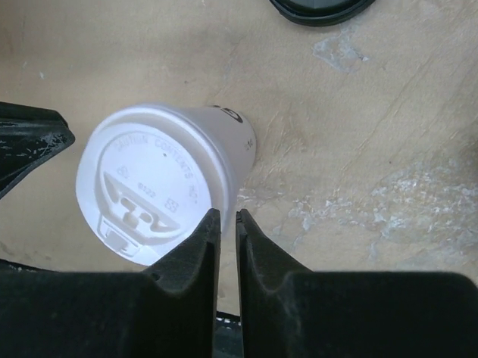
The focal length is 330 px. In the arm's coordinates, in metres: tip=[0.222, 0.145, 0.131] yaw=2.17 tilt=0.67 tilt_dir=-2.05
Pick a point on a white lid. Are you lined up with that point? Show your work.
White lid: pixel (143, 195)
Going straight down, the gripper lands at: (284, 155)
Gap right in the picture ≈ -0.047 m
Gap up in the picture ≈ 0.002 m
Picture right, in the arm's axes = (cos(yaw), sin(yaw)) = (cos(2.17), sin(2.17)) = (-0.564, 0.826)
Picture up, in the arm's axes = (-sin(yaw), cos(yaw)) = (-0.826, -0.564)
Move = gap right × picture right + gap up × picture up = -0.047 × (-0.564, 0.826) + 0.002 × (-0.826, -0.564) = (0.025, -0.040) m
New position = tip + move = (0.222, 0.145) + (0.025, -0.040) = (0.247, 0.105) m
Distance to move = √(0.025² + (-0.040)²) = 0.047 m
Lined up (within 0.02 m)? 0.047 ≥ 0.02, so no
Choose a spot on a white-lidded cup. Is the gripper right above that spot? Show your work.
White-lidded cup: pixel (167, 160)
Going straight down, the gripper lands at: (284, 155)
Gap right in the picture ≈ -0.031 m
Gap up in the picture ≈ 0.021 m
Picture right, in the arm's axes = (cos(yaw), sin(yaw)) = (cos(2.17), sin(2.17)) = (-0.564, 0.826)
Picture up, in the arm's axes = (-sin(yaw), cos(yaw)) = (-0.826, -0.564)
Move = gap right × picture right + gap up × picture up = -0.031 × (-0.564, 0.826) + 0.021 × (-0.826, -0.564) = (0.000, -0.037) m
New position = tip + move = (0.222, 0.145) + (0.000, -0.037) = (0.222, 0.108) m
Distance to move = √(0.000² + (-0.037)²) = 0.037 m
Lined up (within 0.02 m)? 0.037 ≥ 0.02, so no
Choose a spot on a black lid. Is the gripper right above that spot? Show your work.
Black lid: pixel (313, 10)
Going straight down, the gripper lands at: (284, 155)
Gap right in the picture ≈ 0.018 m
Gap up in the picture ≈ 0.099 m
Picture right, in the arm's axes = (cos(yaw), sin(yaw)) = (cos(2.17), sin(2.17)) = (-0.564, 0.826)
Picture up, in the arm's axes = (-sin(yaw), cos(yaw)) = (-0.826, -0.564)
Move = gap right × picture right + gap up × picture up = 0.018 × (-0.564, 0.826) + 0.099 × (-0.826, -0.564) = (-0.092, -0.041) m
New position = tip + move = (0.222, 0.145) + (-0.092, -0.041) = (0.130, 0.104) m
Distance to move = √((-0.092)² + (-0.041)²) = 0.101 m
Lined up (within 0.02 m)? 0.101 ≥ 0.02, so no
